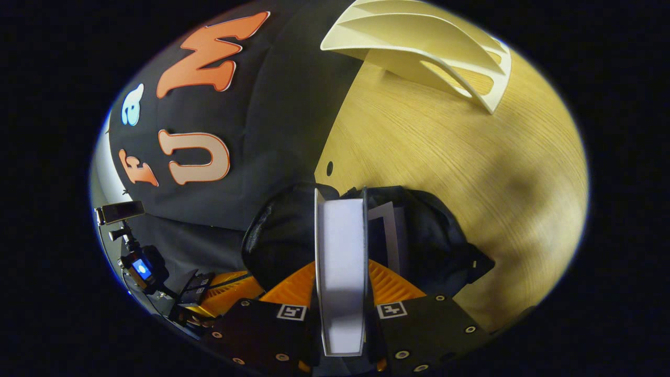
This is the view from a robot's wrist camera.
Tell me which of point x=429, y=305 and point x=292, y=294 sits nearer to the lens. point x=429, y=305
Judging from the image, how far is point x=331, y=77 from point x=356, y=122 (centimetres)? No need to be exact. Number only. 21
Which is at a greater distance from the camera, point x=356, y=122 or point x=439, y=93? point x=356, y=122
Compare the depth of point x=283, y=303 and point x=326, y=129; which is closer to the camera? point x=283, y=303
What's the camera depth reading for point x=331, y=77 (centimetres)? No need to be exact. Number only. 42
